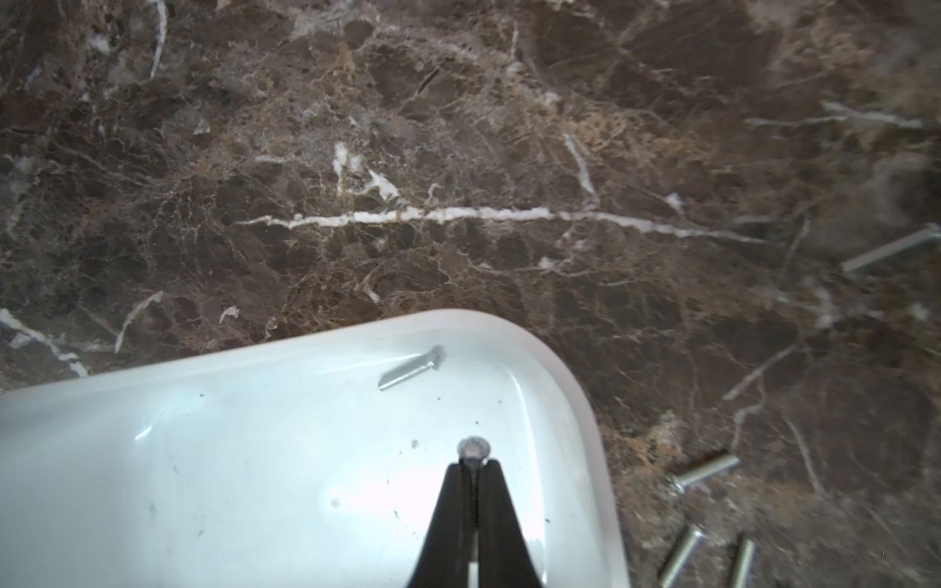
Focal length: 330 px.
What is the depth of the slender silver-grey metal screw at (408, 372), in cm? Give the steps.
Real size: about 3.7 cm
Opposite edges: (378, 388), (441, 355)
Size in pixels = sqrt((441 - 378)^2 + (388 - 355)^2) = 71 px
Distance from the camera = focal length * real size / size in pixels = 330 * 3.7 / 71 = 17.2 cm
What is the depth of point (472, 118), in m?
0.179
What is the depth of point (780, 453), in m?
0.161
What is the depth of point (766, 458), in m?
0.161
